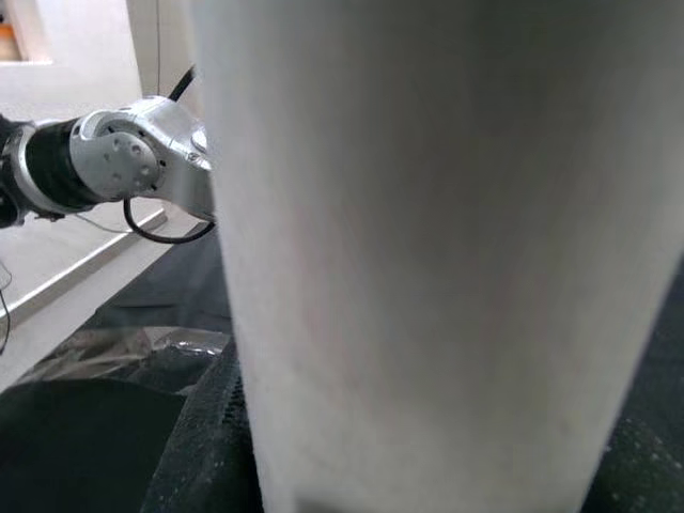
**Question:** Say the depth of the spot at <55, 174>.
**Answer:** The camera is separated from the spot at <55, 174> by 28.8 cm.

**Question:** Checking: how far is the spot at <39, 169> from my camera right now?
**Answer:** The distance between the lens and the spot at <39, 169> is 28.8 cm.

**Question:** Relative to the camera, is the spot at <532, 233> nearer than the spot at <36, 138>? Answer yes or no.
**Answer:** Yes.

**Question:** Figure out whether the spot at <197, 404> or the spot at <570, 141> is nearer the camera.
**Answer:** Between the spot at <570, 141> and the spot at <197, 404>, the one that comes first in depth is the spot at <570, 141>.

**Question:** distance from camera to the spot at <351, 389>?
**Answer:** From the viewpoint of this photo, the spot at <351, 389> is 5.6 cm away.

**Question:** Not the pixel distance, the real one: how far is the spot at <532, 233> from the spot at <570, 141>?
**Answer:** Going straight from the spot at <532, 233> to the spot at <570, 141> covers 1.0 cm.

